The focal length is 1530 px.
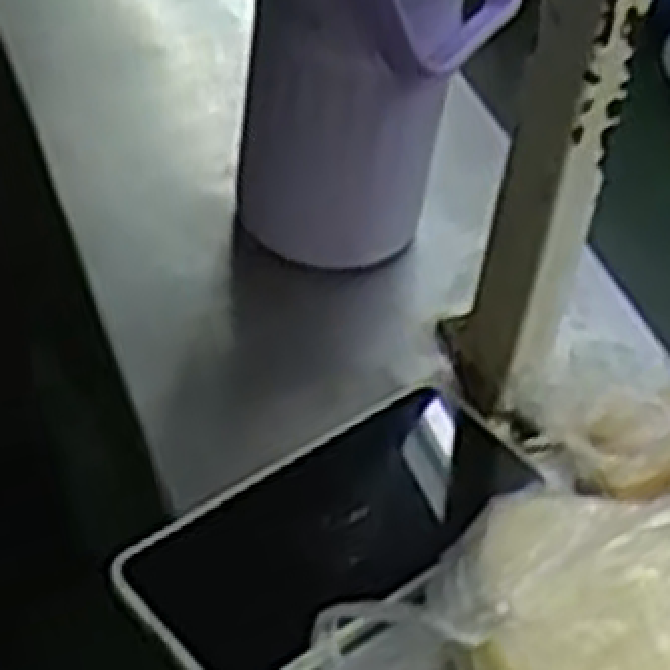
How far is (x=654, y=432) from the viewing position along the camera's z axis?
582 millimetres

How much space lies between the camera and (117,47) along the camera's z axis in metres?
0.834

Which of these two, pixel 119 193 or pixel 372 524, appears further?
pixel 372 524

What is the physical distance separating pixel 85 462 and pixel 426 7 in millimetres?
930

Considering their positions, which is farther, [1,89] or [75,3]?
[1,89]

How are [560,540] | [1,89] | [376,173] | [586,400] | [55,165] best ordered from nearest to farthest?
[560,540] < [586,400] < [376,173] < [55,165] < [1,89]

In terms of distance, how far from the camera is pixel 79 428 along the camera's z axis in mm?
1423

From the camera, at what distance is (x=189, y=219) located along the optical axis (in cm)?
73.2

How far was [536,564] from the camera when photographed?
52.2cm

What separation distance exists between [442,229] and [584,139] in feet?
0.701

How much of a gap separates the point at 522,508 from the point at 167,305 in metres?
0.236

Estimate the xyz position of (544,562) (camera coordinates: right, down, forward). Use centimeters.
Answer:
(7.1, 7.7, 52.3)

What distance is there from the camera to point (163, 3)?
86.1 cm

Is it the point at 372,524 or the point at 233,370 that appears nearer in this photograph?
the point at 233,370

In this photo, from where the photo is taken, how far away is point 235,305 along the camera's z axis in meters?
0.702

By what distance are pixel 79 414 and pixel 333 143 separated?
0.793m

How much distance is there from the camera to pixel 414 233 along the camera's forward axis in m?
0.728

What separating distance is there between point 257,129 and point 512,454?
0.639 ft

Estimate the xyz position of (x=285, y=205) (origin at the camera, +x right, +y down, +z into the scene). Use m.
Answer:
(-0.023, -0.060, 0.700)

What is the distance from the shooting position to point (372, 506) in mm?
834

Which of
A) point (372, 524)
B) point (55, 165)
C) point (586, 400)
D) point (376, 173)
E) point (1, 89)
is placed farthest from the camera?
point (1, 89)

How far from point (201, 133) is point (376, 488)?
211mm

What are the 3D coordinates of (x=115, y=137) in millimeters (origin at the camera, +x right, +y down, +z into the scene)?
(-115, -103, 792)
